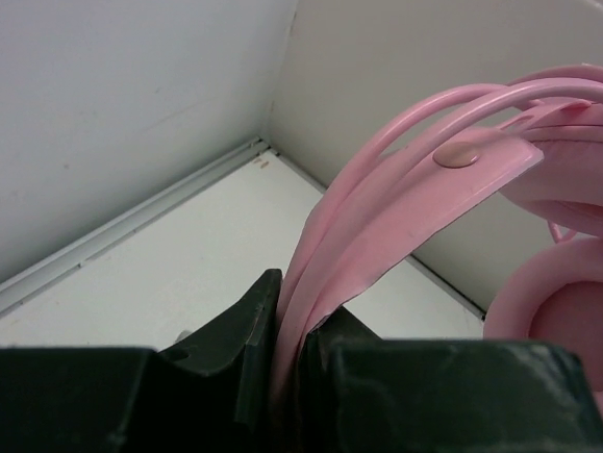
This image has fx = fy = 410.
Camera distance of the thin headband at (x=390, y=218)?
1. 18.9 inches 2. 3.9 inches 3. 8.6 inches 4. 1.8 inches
2
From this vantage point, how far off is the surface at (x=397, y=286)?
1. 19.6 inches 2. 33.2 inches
2
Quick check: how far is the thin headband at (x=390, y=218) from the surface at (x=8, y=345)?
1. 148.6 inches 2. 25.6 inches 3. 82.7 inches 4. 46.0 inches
2
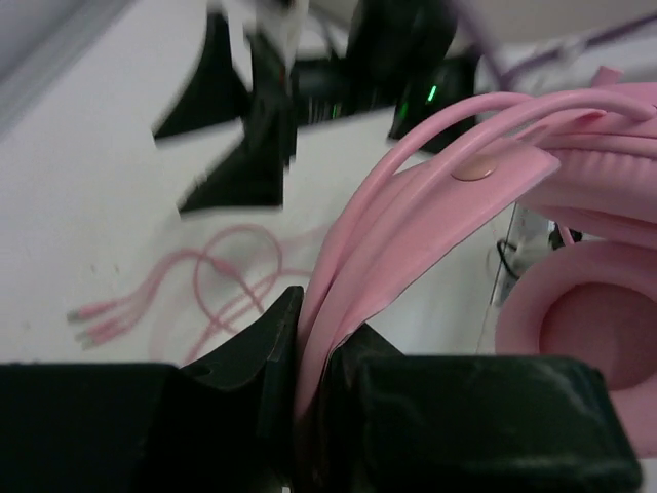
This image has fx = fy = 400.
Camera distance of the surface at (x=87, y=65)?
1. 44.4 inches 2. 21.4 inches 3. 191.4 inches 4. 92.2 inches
2
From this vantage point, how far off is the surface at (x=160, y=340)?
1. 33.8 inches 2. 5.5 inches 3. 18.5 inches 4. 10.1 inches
3
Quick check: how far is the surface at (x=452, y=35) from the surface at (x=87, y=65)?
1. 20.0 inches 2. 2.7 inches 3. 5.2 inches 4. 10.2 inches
1
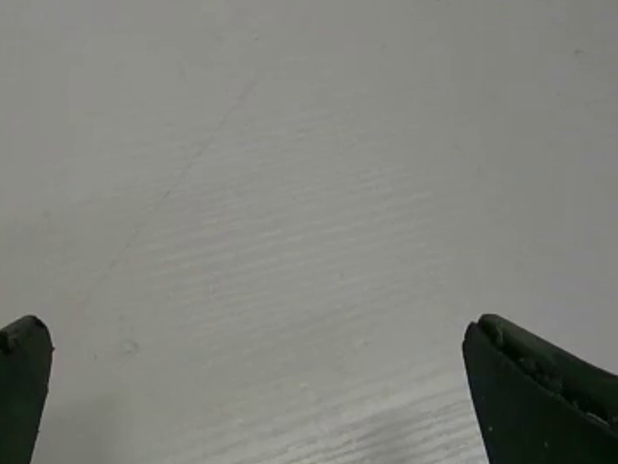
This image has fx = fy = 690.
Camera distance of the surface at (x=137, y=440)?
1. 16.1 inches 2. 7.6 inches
2
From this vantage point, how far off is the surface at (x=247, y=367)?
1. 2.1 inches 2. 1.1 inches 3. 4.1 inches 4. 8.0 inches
4
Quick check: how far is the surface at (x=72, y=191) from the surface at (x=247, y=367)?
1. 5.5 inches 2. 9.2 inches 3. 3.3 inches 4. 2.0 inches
3
